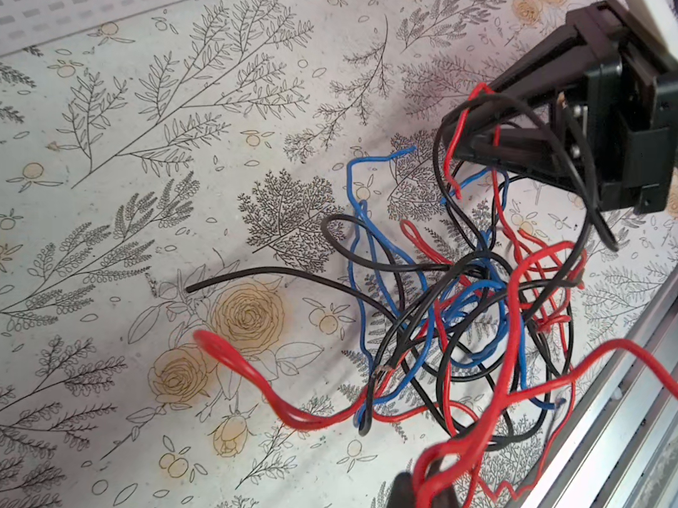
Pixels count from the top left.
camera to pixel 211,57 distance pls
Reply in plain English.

Pixel 211,57 lies at roughly 27.9 cm from the camera.

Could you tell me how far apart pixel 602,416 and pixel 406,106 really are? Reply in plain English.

Straight-line distance, pixel 602,416 to pixel 406,106: 24.8 cm.

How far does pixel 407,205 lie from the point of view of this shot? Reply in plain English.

From where the picture was taken, pixel 407,205 is about 27.7 cm away.

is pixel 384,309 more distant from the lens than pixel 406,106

No

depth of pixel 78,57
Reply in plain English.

From the lens, pixel 78,57 is about 26.7 cm away.

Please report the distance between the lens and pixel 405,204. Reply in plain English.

The distance between the lens and pixel 405,204 is 27.6 cm.

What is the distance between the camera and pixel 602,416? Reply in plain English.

As far as I can tell, pixel 602,416 is 26.5 cm from the camera.

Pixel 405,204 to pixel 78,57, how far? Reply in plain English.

Taking depth into account, pixel 405,204 and pixel 78,57 are 19.8 cm apart.

